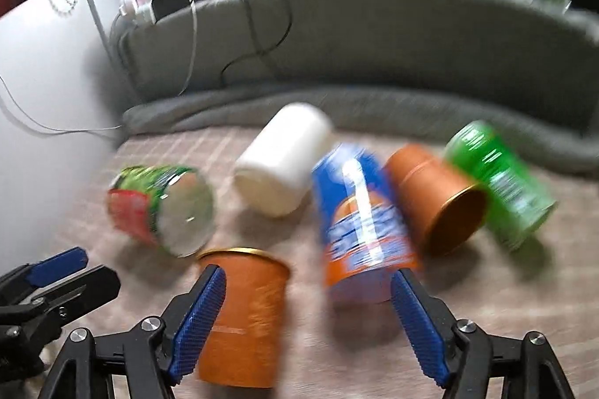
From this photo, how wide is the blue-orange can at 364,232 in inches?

approximately 2.2 inches

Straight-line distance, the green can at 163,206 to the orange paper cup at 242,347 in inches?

approximately 5.1 inches

